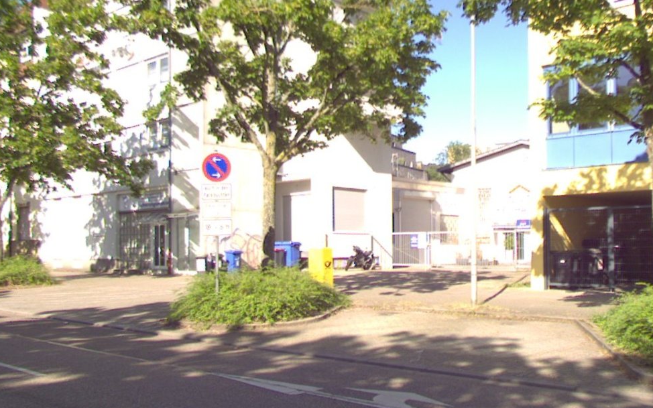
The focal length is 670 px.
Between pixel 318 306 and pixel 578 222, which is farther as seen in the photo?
pixel 578 222

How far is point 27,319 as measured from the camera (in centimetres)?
1593

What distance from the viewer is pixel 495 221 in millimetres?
42207

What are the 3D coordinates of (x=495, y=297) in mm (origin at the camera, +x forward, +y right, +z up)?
(16429, 4244, -2277)

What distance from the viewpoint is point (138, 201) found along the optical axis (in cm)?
3220

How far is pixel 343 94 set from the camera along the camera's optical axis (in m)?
17.9

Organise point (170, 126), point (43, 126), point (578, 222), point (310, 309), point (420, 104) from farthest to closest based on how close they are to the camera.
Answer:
1. point (170, 126)
2. point (43, 126)
3. point (578, 222)
4. point (420, 104)
5. point (310, 309)

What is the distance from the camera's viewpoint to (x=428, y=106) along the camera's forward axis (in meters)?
15.4

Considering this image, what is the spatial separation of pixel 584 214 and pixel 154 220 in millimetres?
18512

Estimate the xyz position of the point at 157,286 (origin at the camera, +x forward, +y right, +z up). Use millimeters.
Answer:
(24458, -6033, -2909)

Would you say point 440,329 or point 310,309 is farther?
point 310,309

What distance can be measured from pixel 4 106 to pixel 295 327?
15.3 metres

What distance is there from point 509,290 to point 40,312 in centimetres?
1216

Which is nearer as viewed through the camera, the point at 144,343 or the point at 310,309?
the point at 144,343

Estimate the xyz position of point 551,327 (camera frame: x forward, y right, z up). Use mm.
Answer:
(11697, 4036, -2166)

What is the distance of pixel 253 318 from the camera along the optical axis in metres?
12.8

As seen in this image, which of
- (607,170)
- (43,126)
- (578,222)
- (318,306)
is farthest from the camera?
(43,126)

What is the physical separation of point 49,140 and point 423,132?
13.9 meters

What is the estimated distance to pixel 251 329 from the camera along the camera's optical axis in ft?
41.2

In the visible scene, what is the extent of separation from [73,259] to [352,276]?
17.2 metres

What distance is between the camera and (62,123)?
26906 mm

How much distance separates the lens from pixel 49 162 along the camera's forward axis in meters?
23.5

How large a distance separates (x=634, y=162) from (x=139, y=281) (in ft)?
63.4
